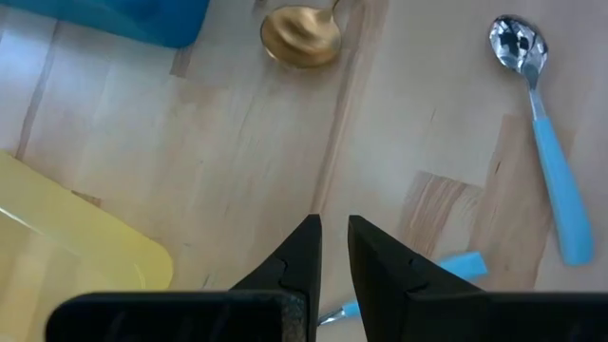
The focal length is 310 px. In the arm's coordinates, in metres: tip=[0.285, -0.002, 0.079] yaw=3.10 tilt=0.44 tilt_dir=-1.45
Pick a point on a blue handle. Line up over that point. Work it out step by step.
Blue handle: pixel (573, 223)
Where the gripper would land: (333, 215)
Error right in the image ~ 0.138 m
Error up in the image ~ -0.004 m
Image right, in the arm's axes = (cos(yaw), sin(yaw)) = (cos(3.10), sin(3.10)) = (-0.999, 0.042)
Image up, in the arm's axes = (-sin(yaw), cos(yaw)) = (-0.042, -0.999)
Move = error right * image right + error up * image up = 0.138 * (-0.999, 0.042) + (-0.004) * (-0.042, -0.999) = (-0.138, 0.010) m
Target = tip + move = (0.285, -0.002) + (-0.138, 0.010) = (0.147, 0.008) m
Distance to move = sqrt((-0.138)**2 + 0.010**2) = 0.138 m
Already lined up (within 0.02 m)? 0.138 >= 0.02, so no
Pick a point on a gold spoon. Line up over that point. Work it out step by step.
Gold spoon: pixel (300, 29)
Where the gripper would land: (333, 215)
Error right in the image ~ -0.017 m
Error up in the image ~ 0.106 m
Image right, in the arm's axes = (cos(yaw), sin(yaw)) = (cos(3.10), sin(3.10)) = (-0.999, 0.042)
Image up, in the arm's axes = (-sin(yaw), cos(yaw)) = (-0.042, -0.999)
Move = error right * image right + error up * image up = -0.017 * (-0.999, 0.042) + 0.106 * (-0.042, -0.999) = (0.013, -0.107) m
Target = tip + move = (0.285, -0.002) + (0.013, -0.107) = (0.298, -0.109) m
Distance to move = sqrt(0.013**2 + (-0.107)**2) = 0.108 m
Already lined up (within 0.02 m)? 0.108 >= 0.02, so no
